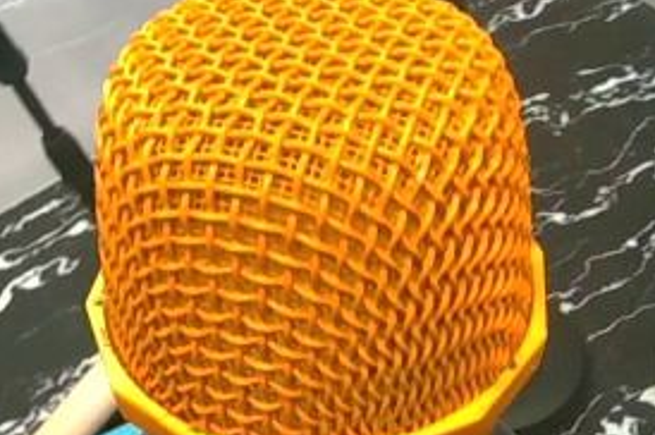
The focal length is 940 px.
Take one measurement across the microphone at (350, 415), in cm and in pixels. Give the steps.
True size ≈ 4.1 cm
Opposite edges: (127, 415), (498, 415)
Size in the image = 498 − 127 = 371 px
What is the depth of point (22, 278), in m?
0.784
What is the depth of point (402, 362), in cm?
9.6
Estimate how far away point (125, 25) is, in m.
0.845
